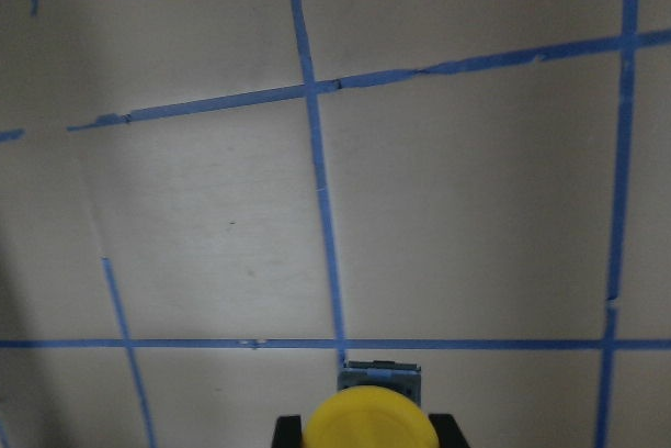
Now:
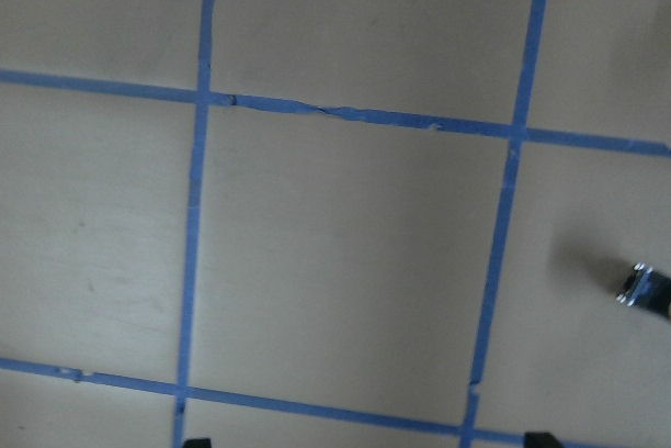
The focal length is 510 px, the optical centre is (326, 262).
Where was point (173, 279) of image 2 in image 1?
[316, 253]
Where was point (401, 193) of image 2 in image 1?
[512, 136]
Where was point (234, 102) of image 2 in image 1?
[339, 86]
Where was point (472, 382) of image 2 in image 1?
[608, 298]
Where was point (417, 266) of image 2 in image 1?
[538, 201]
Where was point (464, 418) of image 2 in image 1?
[604, 333]
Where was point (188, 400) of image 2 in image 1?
[347, 350]
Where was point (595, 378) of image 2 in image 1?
out of view
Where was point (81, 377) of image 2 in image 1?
[257, 344]
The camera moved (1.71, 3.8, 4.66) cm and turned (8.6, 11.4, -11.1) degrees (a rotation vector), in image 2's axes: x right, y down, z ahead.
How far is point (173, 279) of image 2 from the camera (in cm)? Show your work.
Same point in image 1: (316, 253)
Lens distortion: small
Corrected for the turn = (316, 253) rotated by (-8.6, -11.4, 11.1) degrees = (207, 319)
Parallax in y = 319 − 279 = 40 px
Pixels from centre = 319 − 262 = 57 px
Depth = (focal length × move down − pixels from centre × move ahead) / parallax = (510 × 3.8 − 57 × 4.66) / 40 = (1938 − 265.62) / 40 = 1672.38 / 40 = 41.8 cm
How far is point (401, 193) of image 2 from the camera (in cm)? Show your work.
Same point in image 1: (512, 136)
Lens distortion: small
Corrected for the turn = (512, 136) rotated by (-8.6, -11.4, 11.1) degrees = (413, 245)
Parallax in y = 245 − 193 = 52 px
Pixels from centre = 245 − 262 = -17 px
Depth = (focal length × move down − pixels from centre × move ahead) / parallax = (510 × 3.8 − (-17) × 4.66) / 52 = (1938 − (-79.22)) / 52 = 2017.22 / 52 = 38.8 cm
